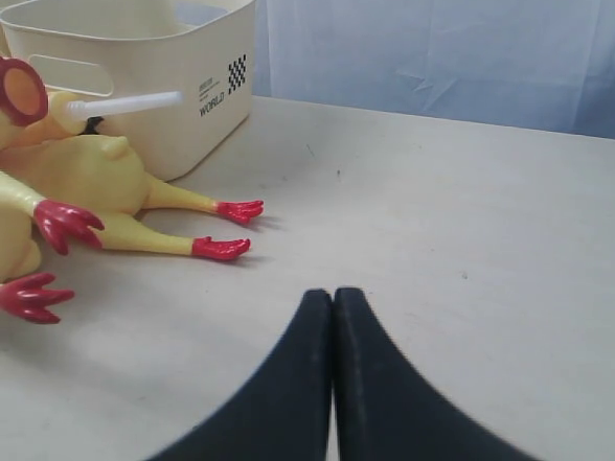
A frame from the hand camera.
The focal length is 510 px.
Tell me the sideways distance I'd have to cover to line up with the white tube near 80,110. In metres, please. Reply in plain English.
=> The left/right displacement of the white tube near 80,110 relative to the tool tip is 0.20 metres to the left.
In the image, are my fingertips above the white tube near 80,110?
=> No.
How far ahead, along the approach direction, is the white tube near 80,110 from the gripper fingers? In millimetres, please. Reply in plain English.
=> The axial distance from the jaws to the white tube near 80,110 is 321 millimetres.
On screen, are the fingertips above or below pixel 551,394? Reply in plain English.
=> In the photo, the fingertips are above pixel 551,394.
